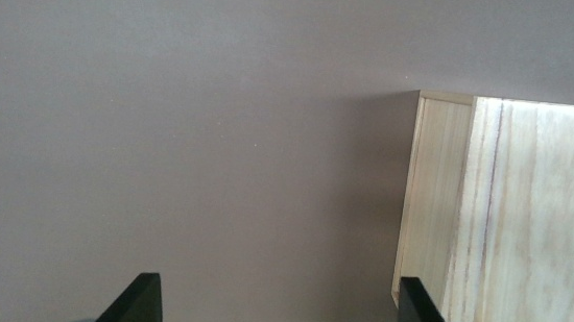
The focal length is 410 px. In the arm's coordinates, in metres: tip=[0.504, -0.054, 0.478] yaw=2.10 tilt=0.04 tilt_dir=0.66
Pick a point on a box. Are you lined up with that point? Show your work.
Box: pixel (532, 226)
Going straight down, the gripper lands at: (298, 148)
Offset right in the picture ≈ 0.262 m
Offset up in the picture ≈ -0.067 m
Picture right, in the arm's axes = (cos(yaw), sin(yaw)) = (cos(2.10), sin(2.10)) = (-0.505, 0.863)
Picture up, in the arm's axes = (-sin(yaw), cos(yaw)) = (-0.863, -0.505)
Move = offset right * picture right + offset up * picture up = 0.262 * (-0.505, 0.863) + (-0.067) * (-0.863, -0.505) = (-0.074, 0.260) m
Target = tip + move = (0.504, -0.054) + (-0.074, 0.260) = (0.430, 0.206) m
Length of the move = sqrt((-0.074)^2 + 0.260^2) = 0.270 m
Lined up (within 0.02 m)? 0.270 >= 0.02, so no
